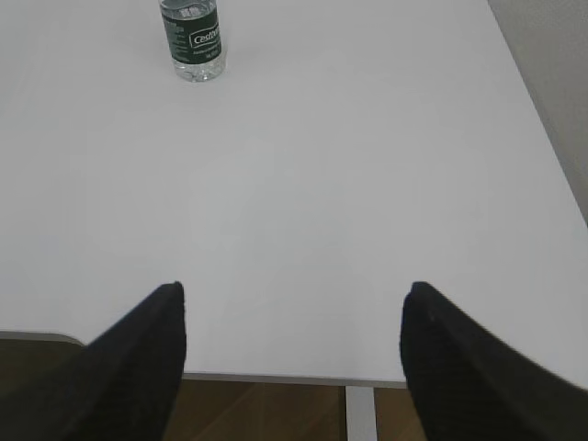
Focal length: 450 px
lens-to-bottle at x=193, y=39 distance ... 490 mm
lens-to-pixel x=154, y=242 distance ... 393 mm
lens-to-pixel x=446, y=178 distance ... 448 mm
